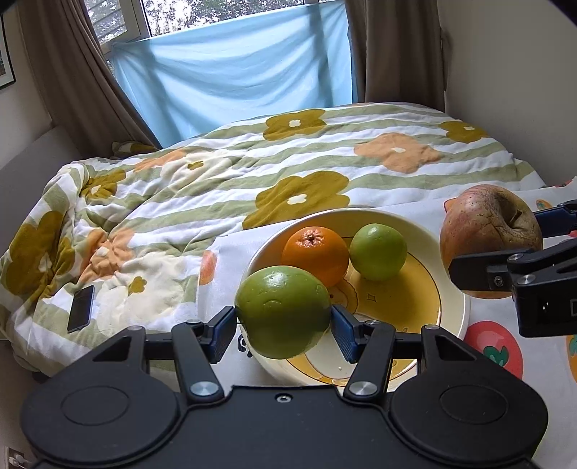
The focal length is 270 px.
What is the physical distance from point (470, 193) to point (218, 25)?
151.5cm

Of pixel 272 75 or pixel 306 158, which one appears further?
pixel 272 75

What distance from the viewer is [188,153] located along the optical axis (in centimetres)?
99.9

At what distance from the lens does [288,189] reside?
2.347 ft

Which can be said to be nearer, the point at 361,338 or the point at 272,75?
the point at 361,338

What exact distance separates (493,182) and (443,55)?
3.108 ft

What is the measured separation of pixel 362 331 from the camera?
0.11 metres

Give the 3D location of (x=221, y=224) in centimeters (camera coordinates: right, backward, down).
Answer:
(-15.8, -67.7, -6.5)

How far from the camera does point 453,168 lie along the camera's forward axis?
27.12 inches

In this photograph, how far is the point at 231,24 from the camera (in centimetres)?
101.8

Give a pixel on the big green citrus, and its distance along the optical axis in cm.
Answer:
(282, 311), 12.5 cm

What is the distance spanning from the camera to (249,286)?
136mm

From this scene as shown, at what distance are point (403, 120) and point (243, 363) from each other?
110.3 centimetres

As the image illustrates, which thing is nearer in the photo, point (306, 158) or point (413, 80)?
point (306, 158)

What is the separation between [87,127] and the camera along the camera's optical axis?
1121 millimetres

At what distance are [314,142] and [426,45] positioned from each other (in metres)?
0.98

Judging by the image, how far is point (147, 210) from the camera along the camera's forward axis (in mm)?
809

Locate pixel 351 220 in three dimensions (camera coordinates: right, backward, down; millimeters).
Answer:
(73, -281, -31)
